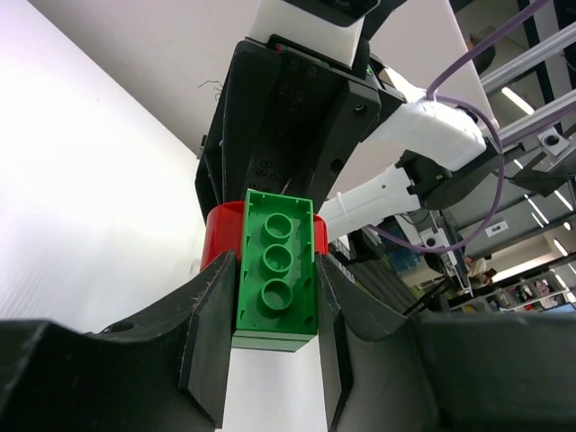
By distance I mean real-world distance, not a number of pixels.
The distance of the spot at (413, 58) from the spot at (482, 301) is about 513cm.
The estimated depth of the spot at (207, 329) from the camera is 9cm.
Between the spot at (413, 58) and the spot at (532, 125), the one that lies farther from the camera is the spot at (532, 125).
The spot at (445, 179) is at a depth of 48cm.
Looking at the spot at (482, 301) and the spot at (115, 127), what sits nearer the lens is the spot at (115, 127).
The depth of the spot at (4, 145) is 41cm.
